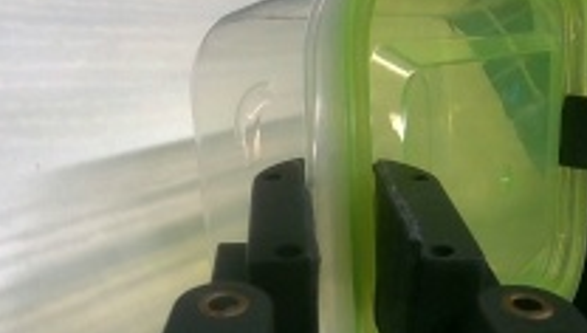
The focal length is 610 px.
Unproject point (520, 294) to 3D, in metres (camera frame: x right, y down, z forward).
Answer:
(0.029, 0.016, 0.077)

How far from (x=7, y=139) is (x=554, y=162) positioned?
0.175m

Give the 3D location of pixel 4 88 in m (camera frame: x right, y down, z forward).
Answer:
(-0.070, -0.019, 0.152)

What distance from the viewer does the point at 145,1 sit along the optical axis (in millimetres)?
193

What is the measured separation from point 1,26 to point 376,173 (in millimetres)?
103

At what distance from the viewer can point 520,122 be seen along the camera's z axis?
0.679 ft

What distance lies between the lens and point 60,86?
6.47 inches

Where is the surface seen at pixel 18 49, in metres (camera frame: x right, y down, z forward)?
(-0.069, -0.029, 0.158)

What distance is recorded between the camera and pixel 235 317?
72 mm

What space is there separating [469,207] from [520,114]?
0.119 ft

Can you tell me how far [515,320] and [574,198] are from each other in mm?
169

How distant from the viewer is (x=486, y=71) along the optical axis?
0.647 ft

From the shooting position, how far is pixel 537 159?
0.699 feet

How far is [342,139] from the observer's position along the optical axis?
11.1cm

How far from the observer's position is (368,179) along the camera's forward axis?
0.367 ft

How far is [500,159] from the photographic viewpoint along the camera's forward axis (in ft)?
0.672
